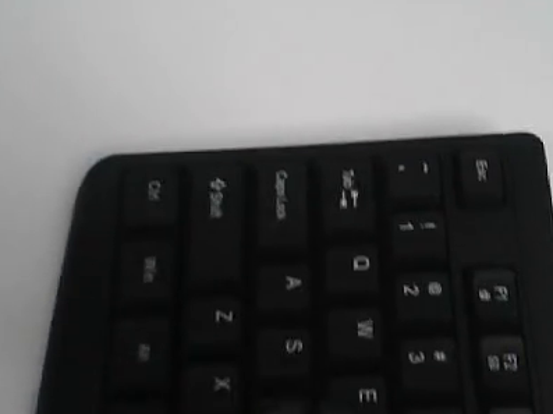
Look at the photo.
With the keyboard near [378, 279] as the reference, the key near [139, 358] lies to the left in the picture.
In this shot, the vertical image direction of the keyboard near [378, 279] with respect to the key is up.
